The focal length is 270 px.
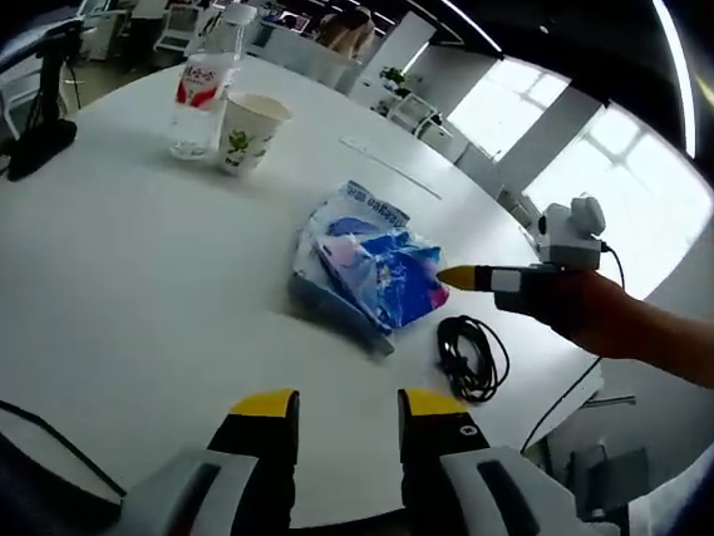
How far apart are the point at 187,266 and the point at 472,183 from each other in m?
1.288

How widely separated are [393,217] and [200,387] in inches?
11.75

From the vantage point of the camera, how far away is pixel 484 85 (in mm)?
3236

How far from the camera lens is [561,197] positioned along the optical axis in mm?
2103

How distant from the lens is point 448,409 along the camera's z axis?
85mm

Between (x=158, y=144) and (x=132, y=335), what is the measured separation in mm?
224

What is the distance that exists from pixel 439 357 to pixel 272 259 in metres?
0.192

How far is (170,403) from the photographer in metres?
0.106

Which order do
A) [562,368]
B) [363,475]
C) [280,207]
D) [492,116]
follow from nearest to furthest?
[363,475] < [280,207] < [562,368] < [492,116]

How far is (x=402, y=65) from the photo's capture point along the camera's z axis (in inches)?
164.09

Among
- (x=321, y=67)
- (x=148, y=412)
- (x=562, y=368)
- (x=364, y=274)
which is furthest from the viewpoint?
(x=321, y=67)

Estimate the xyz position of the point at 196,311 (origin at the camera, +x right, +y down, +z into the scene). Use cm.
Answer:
(-10.6, 2.8, 15.0)

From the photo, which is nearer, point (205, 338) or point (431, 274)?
point (205, 338)

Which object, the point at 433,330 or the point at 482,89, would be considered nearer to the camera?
the point at 433,330

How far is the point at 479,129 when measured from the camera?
323.5cm

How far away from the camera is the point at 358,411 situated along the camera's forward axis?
0.172 m

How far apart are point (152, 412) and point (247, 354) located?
75mm

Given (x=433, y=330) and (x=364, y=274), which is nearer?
(x=364, y=274)

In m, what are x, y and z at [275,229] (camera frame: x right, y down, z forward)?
(-0.076, -0.037, 0.239)

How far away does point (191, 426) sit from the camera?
0.347 feet

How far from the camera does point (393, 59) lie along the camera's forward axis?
406.4cm

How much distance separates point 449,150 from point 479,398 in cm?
393.8

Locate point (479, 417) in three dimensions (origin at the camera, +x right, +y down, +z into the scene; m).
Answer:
(0.136, 0.161, 0.234)
